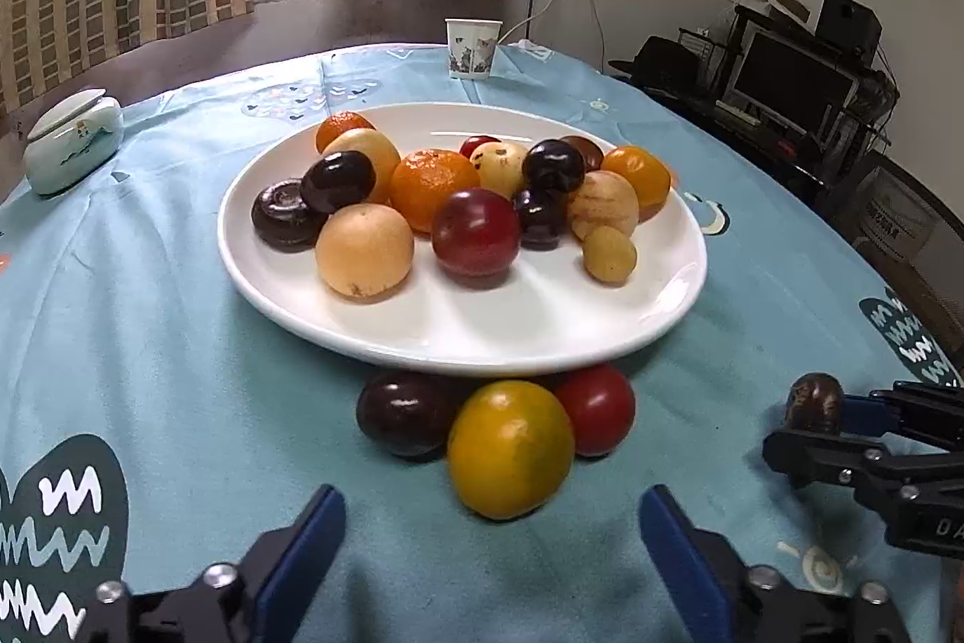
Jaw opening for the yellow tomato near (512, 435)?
About 37 mm.
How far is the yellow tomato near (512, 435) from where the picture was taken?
About 115 mm.
